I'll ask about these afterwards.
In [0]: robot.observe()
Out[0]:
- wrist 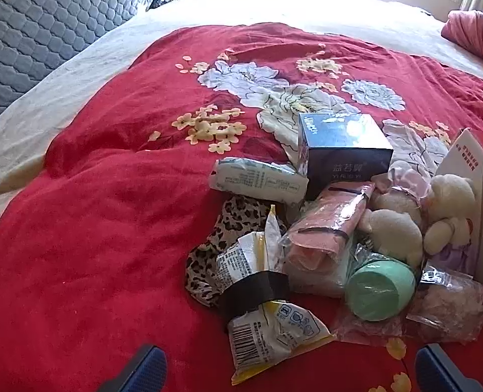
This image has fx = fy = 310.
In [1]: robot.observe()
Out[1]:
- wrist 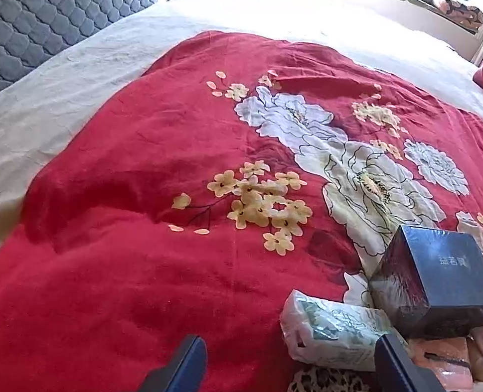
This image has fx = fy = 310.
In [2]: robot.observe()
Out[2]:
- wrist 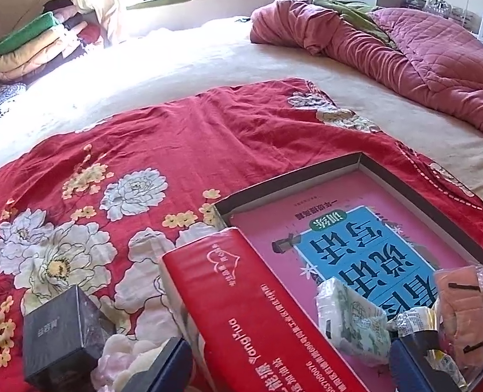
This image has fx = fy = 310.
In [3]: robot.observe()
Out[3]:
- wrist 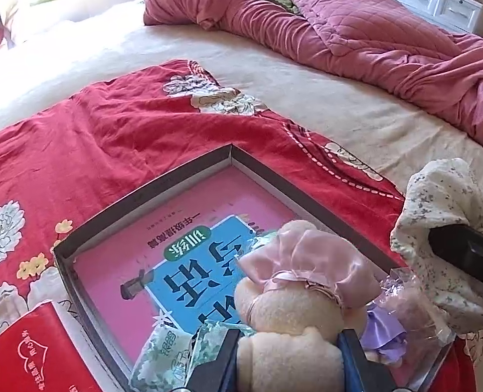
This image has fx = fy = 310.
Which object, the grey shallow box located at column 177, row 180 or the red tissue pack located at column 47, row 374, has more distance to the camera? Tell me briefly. The grey shallow box, by depth.
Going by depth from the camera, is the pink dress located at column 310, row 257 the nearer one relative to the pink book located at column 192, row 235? Yes.
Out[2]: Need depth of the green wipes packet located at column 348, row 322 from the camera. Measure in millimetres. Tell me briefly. The camera is 184 mm from the green wipes packet located at column 348, row 322.
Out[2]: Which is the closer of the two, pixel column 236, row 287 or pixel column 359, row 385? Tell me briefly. It's pixel column 359, row 385.
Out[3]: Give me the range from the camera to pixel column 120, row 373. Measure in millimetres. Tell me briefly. 179 mm.
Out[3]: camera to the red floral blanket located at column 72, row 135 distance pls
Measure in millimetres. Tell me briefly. 431 mm, roughly.
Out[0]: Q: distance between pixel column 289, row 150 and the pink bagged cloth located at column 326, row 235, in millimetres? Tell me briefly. Around 172 mm, point to point.
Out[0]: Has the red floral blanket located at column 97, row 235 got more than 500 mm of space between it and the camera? No.
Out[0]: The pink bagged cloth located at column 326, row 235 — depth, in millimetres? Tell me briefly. It's 184 mm away.
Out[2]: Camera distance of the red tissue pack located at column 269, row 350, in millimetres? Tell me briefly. Estimated at 157 mm.
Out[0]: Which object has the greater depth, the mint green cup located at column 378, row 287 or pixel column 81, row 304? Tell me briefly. Pixel column 81, row 304, by depth.
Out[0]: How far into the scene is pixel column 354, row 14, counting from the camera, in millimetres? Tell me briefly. Estimated at 943 mm.
